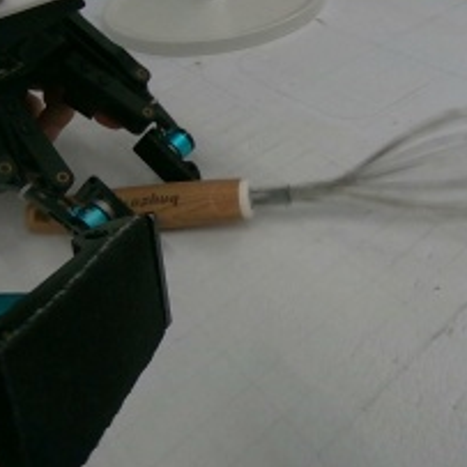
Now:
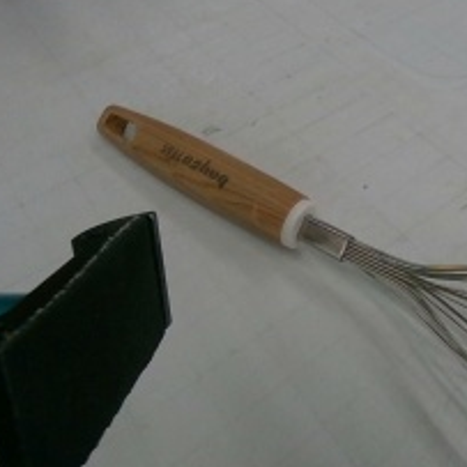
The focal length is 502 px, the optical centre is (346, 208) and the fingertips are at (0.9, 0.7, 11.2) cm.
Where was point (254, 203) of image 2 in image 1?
[209, 200]
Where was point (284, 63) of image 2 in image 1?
[221, 121]
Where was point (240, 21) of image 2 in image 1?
[184, 94]
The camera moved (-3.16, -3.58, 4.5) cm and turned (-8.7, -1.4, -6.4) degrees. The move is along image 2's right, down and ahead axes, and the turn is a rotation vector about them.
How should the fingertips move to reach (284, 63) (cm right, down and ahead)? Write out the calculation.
Match in image 1: (221, 121)
Lens distortion: small
With the camera's turn undone = (221, 121) rotated by (8.7, 1.4, 6.4) degrees = (244, 27)
Parallax in x = 244 − 284 = -40 px
Pixels from centre = 244 − 346 = -102 px
Depth = (focal length × move right − pixels from centre × move ahead) / parallax = (502 × (-3.16) − (-102) × 4.5) / (-40) = (-1586.32 − (-459)) / (-40) = -1127.32 / (-40) = 28.2 cm
Right of the camera = (x − centre x) × depth / focal length = (284 − 346) × 28.2 / 502 = -3.5 cm
Down from the camera = (y − centre y) × depth / focal length = (63 − 208) × 28.2 / 502 = -8.1 cm
From the fingertips = (right, down, depth) − fingertips = (-3.5, -8.1, 28.2) − (0.9, 0.7, 11.2) = (-4.4, -8.8, 17.0) cm
Between the fingers? no
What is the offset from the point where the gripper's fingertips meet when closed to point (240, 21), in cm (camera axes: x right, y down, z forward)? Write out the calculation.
Match in image 1: (184, 94)
Lens distortion: small
With the camera's turn undone = (184, 94) rotated by (8.7, 1.4, 6.4) degrees = (208, -6)
Parallax in x = 208 − 240 = -32 px
Pixels from centre = 208 − 346 = -138 px
Depth = (focal length × move right − pixels from centre × move ahead) / parallax = (502 × (-3.16) − (-138) × 4.5) / (-32) = (-1586.32 − (-621)) / (-32) = -965.32 / (-32) = 30.2 cm
Right of the camera = (x − centre x) × depth / focal length = (240 − 346) × 30.2 / 502 = -6.4 cm
Down from the camera = (y − centre y) × depth / focal length = (21 − 208) × 30.2 / 502 = -11.2 cm
From the fingertips = (right, down, depth) − fingertips = (-6.4, -11.2, 30.2) − (0.9, 0.7, 11.2) = (-7.3, -11.9, 19.0) cm
Between the fingers? no
